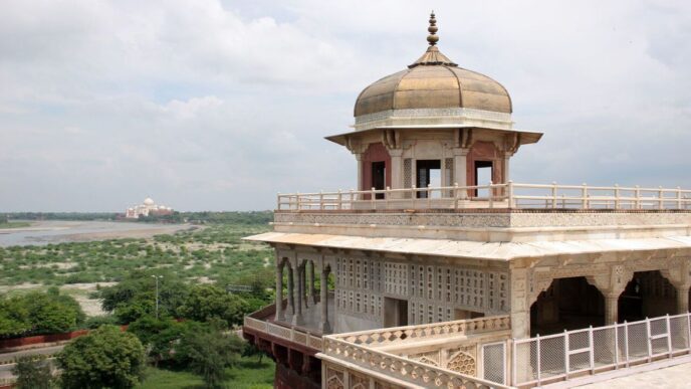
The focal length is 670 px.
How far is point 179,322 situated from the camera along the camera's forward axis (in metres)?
46.9

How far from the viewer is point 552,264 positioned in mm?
13016

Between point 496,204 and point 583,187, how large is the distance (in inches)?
141

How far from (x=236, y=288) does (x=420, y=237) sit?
1781 inches

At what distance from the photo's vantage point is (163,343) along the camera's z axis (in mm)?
42750

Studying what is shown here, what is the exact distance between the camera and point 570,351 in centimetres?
1196

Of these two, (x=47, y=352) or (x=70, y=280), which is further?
(x=70, y=280)

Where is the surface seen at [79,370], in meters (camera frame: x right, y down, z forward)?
(-13.57, 8.98, 34.31)

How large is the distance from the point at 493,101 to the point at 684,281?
22.0 feet

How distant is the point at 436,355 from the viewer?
467 inches

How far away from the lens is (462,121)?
1792cm

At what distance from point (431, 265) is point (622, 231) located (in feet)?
13.5

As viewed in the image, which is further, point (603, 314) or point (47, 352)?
point (47, 352)

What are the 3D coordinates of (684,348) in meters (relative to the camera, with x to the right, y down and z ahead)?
(7.09, 3.21, 14.05)

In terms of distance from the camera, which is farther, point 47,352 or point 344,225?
point 47,352

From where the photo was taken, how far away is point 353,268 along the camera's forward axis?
56.5 ft

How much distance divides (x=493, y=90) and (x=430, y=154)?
8.58ft

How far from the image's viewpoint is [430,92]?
18281 mm

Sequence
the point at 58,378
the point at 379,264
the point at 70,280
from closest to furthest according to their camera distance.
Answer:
the point at 379,264, the point at 58,378, the point at 70,280

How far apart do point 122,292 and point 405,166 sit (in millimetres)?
42473

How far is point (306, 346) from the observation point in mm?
17375

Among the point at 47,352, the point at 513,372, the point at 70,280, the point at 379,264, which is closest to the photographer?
the point at 513,372

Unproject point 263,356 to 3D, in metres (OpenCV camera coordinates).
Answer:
(-5.66, 11.18, 46.44)
